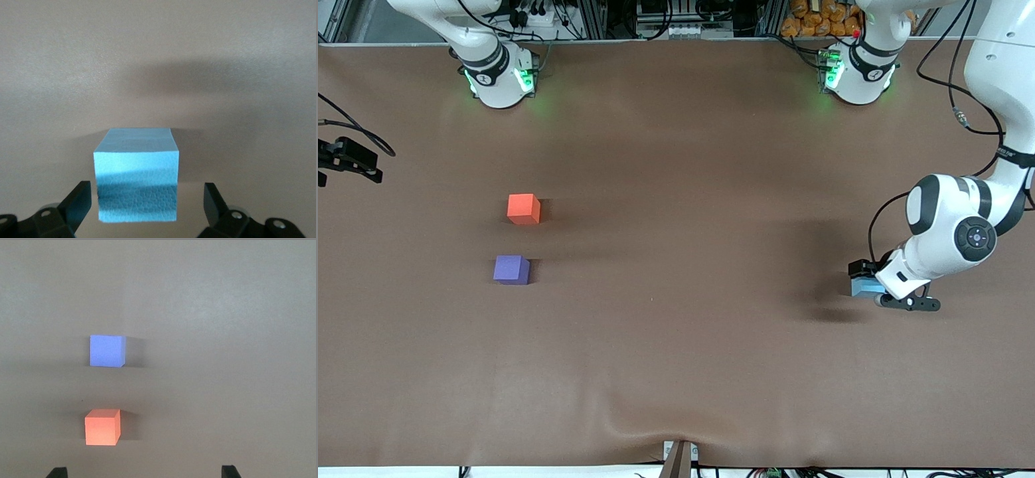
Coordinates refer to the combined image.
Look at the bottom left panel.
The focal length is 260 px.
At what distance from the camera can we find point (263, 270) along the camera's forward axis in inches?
20.94

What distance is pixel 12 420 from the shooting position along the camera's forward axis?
1.944ft

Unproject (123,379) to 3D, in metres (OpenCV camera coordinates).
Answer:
(-0.076, 0.045, 0.572)

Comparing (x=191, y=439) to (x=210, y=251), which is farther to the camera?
(x=191, y=439)

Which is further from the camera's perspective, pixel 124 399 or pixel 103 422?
pixel 124 399

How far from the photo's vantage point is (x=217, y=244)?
0.529 m

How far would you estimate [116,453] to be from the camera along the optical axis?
59.5 cm

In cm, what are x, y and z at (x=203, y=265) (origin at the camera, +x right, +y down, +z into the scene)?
(9.3, -18.8, 53.5)

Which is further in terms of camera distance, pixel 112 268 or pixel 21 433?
pixel 21 433

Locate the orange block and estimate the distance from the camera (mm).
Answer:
(103,427), 528 mm

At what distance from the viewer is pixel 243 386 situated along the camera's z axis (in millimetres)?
563

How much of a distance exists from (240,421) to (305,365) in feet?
0.601

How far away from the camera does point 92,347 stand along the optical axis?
50.6 centimetres

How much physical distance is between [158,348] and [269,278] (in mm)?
269

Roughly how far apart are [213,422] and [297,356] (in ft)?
0.747

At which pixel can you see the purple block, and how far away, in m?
[107, 351], 0.506 m

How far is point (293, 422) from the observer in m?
0.568

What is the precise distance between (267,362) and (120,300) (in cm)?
33.7

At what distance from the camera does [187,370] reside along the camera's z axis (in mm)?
564
